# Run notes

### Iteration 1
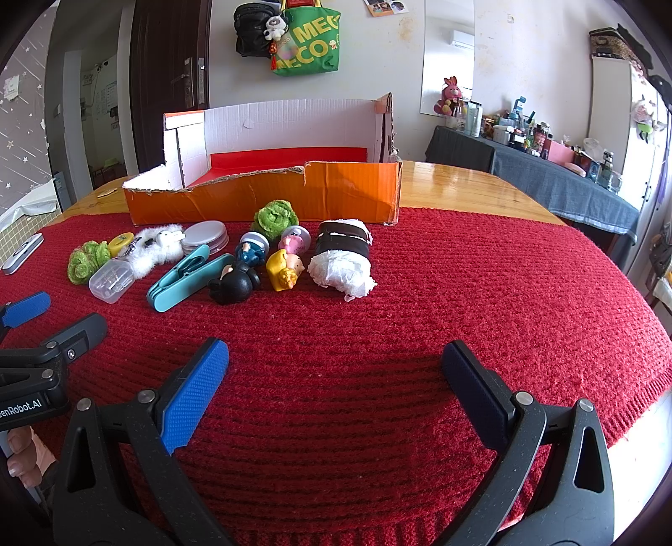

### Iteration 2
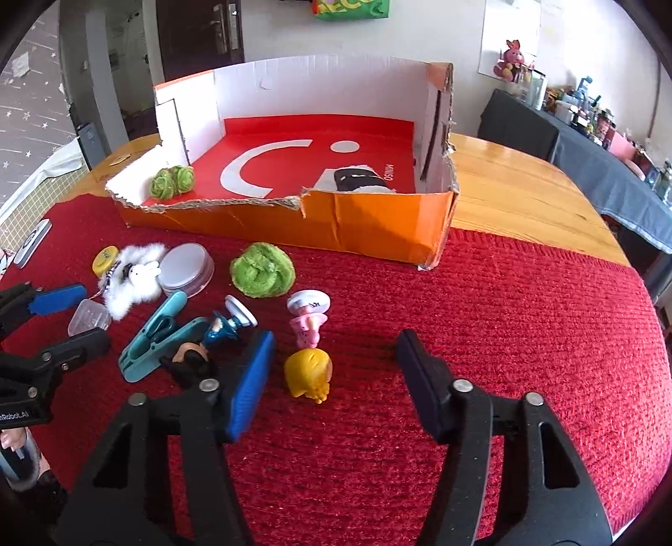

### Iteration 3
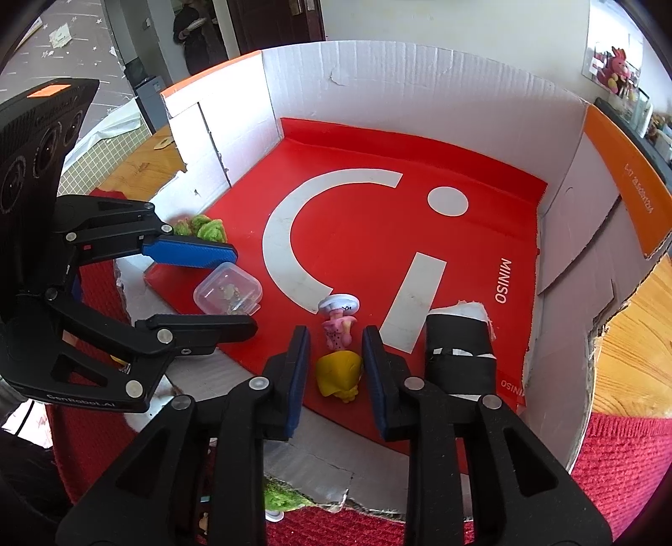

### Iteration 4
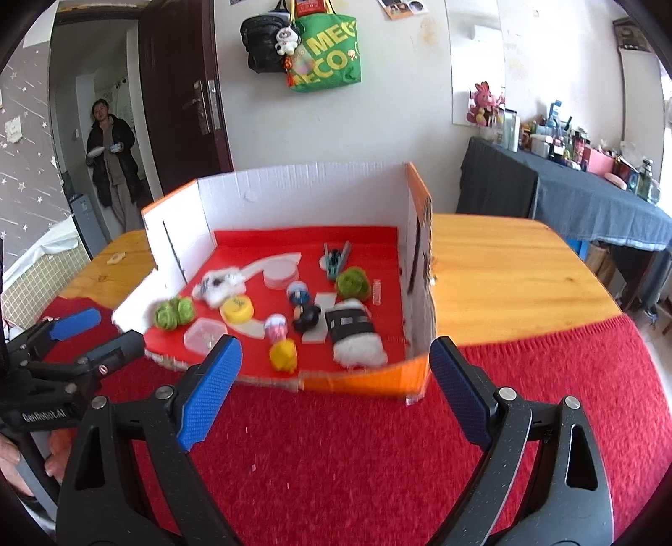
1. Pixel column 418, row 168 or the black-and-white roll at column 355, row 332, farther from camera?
Pixel column 418, row 168
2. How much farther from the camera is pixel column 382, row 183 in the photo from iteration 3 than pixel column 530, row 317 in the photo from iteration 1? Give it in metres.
0.071 m
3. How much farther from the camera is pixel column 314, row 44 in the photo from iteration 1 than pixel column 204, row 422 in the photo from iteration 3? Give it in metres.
0.800 m
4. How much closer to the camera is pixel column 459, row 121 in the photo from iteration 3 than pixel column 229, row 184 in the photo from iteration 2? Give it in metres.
0.064 m
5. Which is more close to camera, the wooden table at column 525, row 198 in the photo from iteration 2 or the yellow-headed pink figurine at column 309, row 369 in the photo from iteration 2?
The yellow-headed pink figurine
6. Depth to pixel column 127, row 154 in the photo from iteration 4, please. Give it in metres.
1.652 m
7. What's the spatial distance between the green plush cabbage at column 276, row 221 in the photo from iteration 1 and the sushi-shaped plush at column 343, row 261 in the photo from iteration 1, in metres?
0.061 m
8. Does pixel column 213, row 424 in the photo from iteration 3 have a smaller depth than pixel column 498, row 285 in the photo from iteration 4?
Yep
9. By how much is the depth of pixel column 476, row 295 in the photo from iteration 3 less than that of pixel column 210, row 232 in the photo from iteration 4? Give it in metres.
0.211 m
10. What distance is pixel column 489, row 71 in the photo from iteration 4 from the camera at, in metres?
0.823 m
